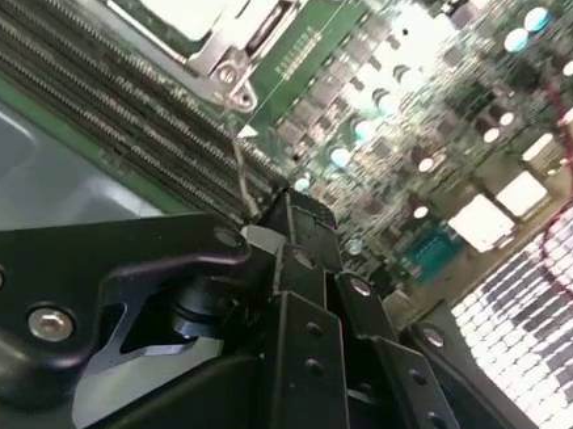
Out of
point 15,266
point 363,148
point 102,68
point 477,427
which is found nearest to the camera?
point 15,266

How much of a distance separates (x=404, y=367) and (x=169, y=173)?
0.525 feet

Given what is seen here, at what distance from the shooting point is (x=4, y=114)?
212 millimetres

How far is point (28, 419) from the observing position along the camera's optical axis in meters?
0.067

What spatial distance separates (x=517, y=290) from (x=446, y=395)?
107 millimetres

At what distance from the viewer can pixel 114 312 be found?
0.310ft

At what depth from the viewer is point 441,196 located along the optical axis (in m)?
0.232

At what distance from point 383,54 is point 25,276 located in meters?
0.173

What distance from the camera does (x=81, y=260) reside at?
85mm

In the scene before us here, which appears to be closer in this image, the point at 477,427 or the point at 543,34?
the point at 477,427

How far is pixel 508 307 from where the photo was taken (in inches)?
7.75

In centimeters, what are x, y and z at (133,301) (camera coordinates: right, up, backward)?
(-2.9, -1.6, -9.5)

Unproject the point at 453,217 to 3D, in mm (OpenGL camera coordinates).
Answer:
(67, -1, -213)

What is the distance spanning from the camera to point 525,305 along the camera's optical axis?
0.191 metres

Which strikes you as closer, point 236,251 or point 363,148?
point 236,251

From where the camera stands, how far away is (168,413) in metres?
0.070

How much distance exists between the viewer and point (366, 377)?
0.100 meters

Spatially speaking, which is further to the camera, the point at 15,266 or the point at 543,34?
the point at 543,34

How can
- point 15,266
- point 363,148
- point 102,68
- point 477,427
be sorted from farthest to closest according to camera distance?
point 363,148
point 102,68
point 477,427
point 15,266

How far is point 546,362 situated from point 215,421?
0.449ft

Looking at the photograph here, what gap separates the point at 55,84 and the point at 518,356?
0.671 feet

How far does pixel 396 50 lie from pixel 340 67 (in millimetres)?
24

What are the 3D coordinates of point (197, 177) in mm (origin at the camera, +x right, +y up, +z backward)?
(-40, 16, -231)
